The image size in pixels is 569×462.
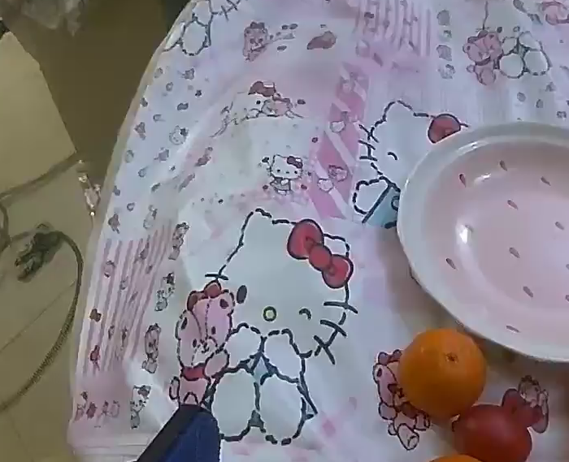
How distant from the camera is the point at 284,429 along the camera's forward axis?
221 mm

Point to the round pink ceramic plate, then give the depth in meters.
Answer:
(549, 243), 0.293 meters

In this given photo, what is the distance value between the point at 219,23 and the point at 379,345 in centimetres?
34.3

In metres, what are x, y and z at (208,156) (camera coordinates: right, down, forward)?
(-0.059, -0.056, 0.373)

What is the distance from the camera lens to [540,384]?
0.228m

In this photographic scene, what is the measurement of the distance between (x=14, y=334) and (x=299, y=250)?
2.962 ft

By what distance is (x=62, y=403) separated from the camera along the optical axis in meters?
0.814

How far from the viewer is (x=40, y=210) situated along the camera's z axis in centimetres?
116.3

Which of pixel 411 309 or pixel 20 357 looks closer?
pixel 411 309

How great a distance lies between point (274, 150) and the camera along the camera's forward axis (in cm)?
34.3

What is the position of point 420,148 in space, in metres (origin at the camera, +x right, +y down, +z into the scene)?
(0.099, -0.063, 0.360)

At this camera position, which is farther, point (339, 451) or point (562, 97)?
point (562, 97)

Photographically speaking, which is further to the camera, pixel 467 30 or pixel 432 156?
pixel 467 30

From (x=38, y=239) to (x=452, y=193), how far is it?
3.393ft

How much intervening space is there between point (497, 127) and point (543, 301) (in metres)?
0.140

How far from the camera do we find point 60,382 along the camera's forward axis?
841mm

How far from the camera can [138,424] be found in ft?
0.801

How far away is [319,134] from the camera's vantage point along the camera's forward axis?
1.167 feet
